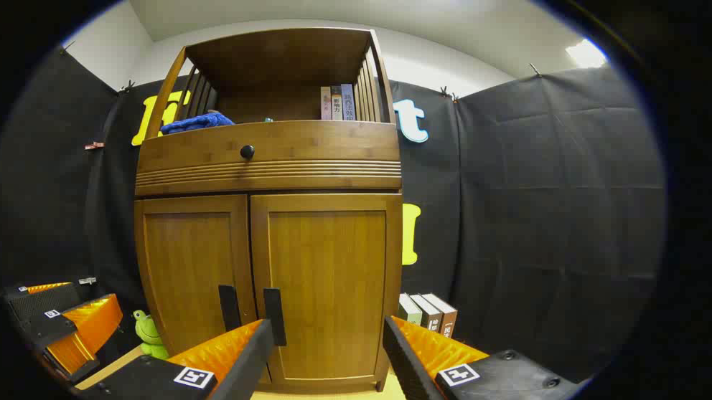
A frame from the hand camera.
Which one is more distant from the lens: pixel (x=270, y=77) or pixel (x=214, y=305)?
Pixel (x=270, y=77) lies farther out.

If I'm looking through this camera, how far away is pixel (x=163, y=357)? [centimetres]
Roughly 31.3 centimetres.

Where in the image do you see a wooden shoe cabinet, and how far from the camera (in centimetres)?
(x=270, y=169), 39.1 centimetres

